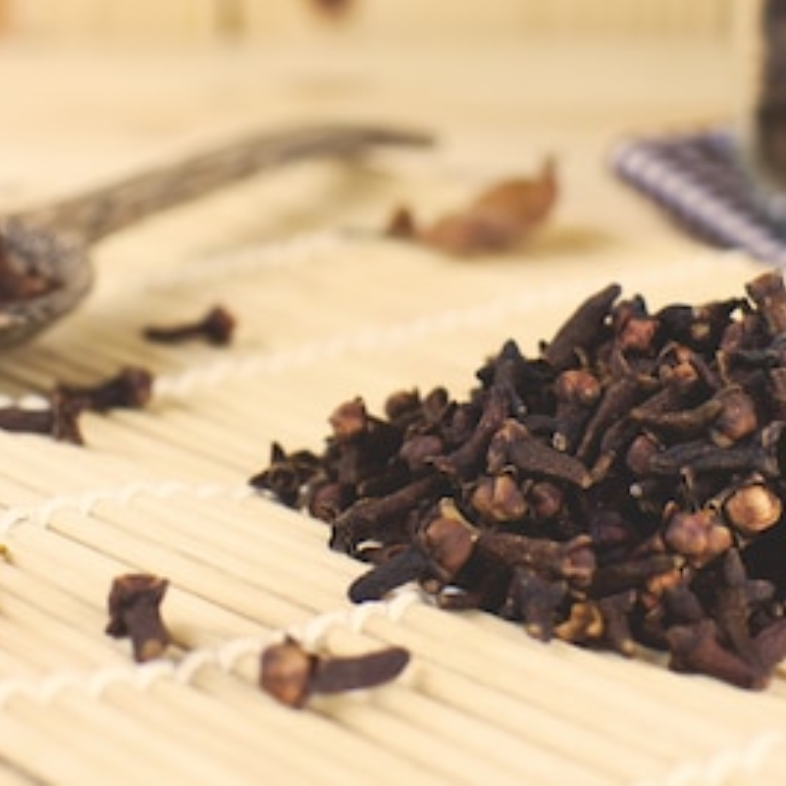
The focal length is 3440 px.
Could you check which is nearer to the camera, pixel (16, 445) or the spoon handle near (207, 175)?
pixel (16, 445)
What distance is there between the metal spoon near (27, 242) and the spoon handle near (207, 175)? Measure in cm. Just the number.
6.5
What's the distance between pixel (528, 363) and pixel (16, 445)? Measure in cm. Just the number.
7.6
